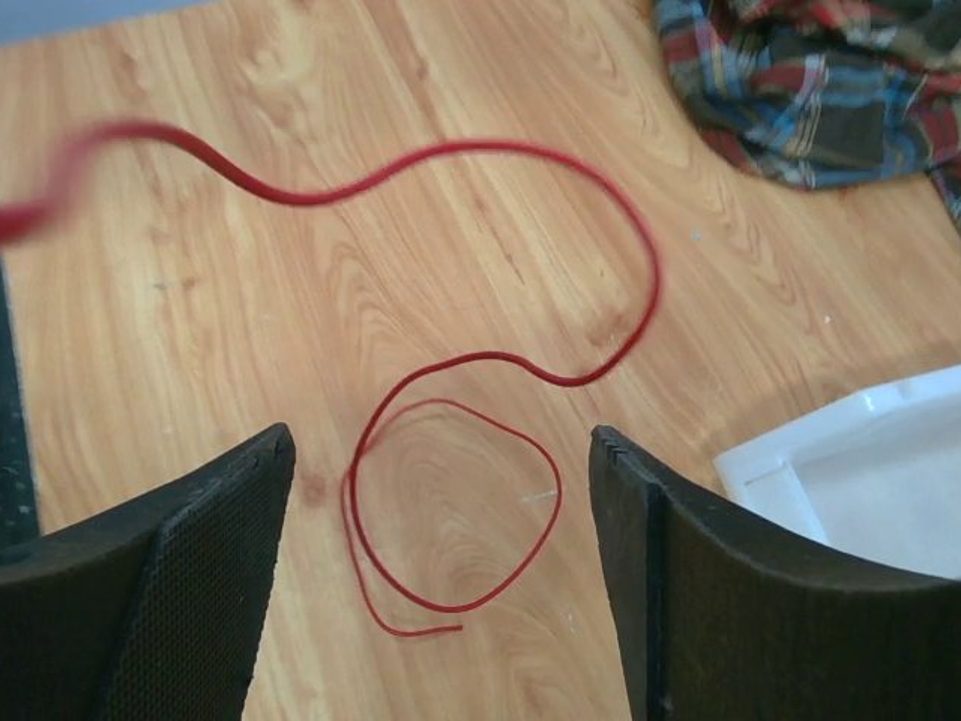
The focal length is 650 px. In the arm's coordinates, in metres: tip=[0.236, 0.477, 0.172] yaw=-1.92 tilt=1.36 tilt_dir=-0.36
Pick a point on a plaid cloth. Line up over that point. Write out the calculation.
Plaid cloth: at (843, 90)
Going straight down, the gripper lands at: (435, 564)
Gap right in the picture ≈ 0.232 m
Gap up in the picture ≈ 0.264 m
Picture right, in the arm's axes = (cos(yaw), sin(yaw)) = (cos(-1.92), sin(-1.92)) = (-0.342, -0.940)
Picture up, in the arm's axes = (-sin(yaw), cos(yaw)) = (0.940, -0.342)
Move = gap right × picture right + gap up × picture up = 0.232 × (-0.342, -0.940) + 0.264 × (0.940, -0.342) = (0.169, -0.308) m
Target = tip + move = (0.236, 0.477) + (0.169, -0.308) = (0.405, 0.169) m
Distance to move = √(0.169² + (-0.308)²) = 0.351 m
Lined up to begin with (within 0.02 m)? 0.351 ≥ 0.02, so no
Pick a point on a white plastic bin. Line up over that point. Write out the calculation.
White plastic bin: at (940, 473)
Going straight down, the gripper lands at: (435, 564)
Gap right in the picture ≈ 0.241 m
Gap up in the picture ≈ 0.044 m
Picture right, in the arm's axes = (cos(yaw), sin(yaw)) = (cos(-1.92), sin(-1.92)) = (-0.342, -0.940)
Picture up, in the arm's axes = (-sin(yaw), cos(yaw)) = (0.940, -0.342)
Move = gap right × picture right + gap up × picture up = 0.241 × (-0.342, -0.940) + 0.044 × (0.940, -0.342) = (-0.041, -0.242) m
Target = tip + move = (0.236, 0.477) + (-0.041, -0.242) = (0.195, 0.235) m
Distance to move = √((-0.041)² + (-0.242)²) = 0.245 m
Lined up to begin with (within 0.02 m)? 0.245 ≥ 0.02, so no
